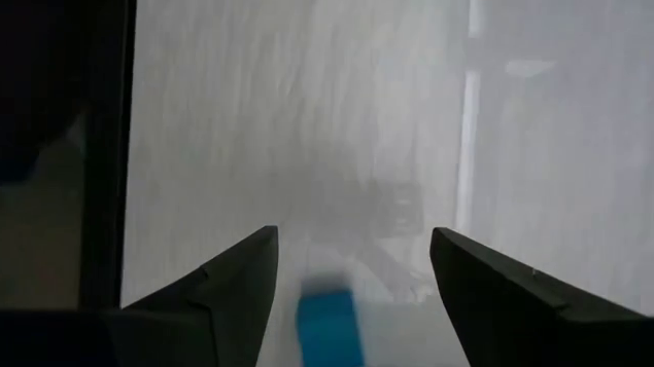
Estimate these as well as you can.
The image puts the single blue block at (330, 325) at a depth of 17.2 cm.
The real-world distance between pixel (156, 135) and the single blue block at (330, 325) is approximately 14.7 cm.
The depth at pixel (425, 199) is 19.2 cm.
Relative to the camera, pixel (634, 296) sits at a depth of 19.2 cm.
Measured in 3D, the distance from pixel (190, 213) to pixel (425, 199) is 13.9 cm.
Pixel (552, 206) and pixel (634, 296) sit about 7.2 cm from each other.
